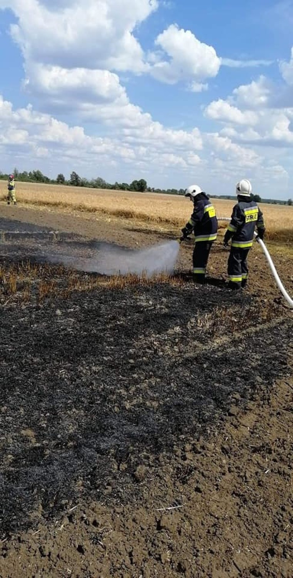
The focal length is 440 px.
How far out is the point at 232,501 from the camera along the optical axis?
2.79 m

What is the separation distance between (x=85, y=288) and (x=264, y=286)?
3.67 meters

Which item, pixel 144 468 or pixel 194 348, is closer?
pixel 144 468

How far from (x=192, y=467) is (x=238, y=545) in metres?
0.65

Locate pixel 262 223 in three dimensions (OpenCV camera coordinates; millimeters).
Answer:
(2104, -1181, 7875)

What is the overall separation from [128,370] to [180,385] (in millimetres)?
565

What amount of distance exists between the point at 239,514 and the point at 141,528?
0.63 metres

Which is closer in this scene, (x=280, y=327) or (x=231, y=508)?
(x=231, y=508)

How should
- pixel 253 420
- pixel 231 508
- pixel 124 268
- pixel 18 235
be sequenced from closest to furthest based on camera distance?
pixel 231 508 → pixel 253 420 → pixel 124 268 → pixel 18 235

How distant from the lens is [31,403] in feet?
12.1

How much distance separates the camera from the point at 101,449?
316cm

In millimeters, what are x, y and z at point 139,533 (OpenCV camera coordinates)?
(-40, 1399, 2488)

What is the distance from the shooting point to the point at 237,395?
4.14m

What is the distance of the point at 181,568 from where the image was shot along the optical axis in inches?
90.8

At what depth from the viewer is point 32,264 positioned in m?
9.03

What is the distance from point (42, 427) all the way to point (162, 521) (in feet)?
4.07

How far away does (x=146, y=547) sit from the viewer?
2414 mm

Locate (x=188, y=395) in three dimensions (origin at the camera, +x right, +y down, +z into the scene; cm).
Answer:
(39, 100, 406)

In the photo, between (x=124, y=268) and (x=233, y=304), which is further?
(x=124, y=268)

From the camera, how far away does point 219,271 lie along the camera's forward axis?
9875mm

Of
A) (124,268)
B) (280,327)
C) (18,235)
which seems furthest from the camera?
(18,235)

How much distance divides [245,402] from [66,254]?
7.69 m

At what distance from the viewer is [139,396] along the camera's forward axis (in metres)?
3.97
